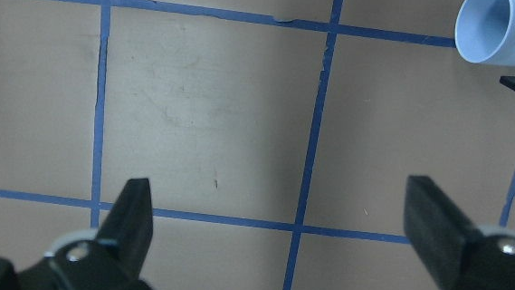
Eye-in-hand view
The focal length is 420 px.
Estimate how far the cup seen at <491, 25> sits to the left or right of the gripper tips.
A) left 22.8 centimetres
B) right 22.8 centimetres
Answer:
B) right 22.8 centimetres
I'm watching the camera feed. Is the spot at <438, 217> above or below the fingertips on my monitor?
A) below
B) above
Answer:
A) below
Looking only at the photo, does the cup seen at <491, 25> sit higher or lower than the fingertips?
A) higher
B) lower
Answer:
A) higher
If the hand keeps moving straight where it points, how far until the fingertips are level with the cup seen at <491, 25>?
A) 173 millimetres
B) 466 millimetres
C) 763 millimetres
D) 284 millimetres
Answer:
D) 284 millimetres
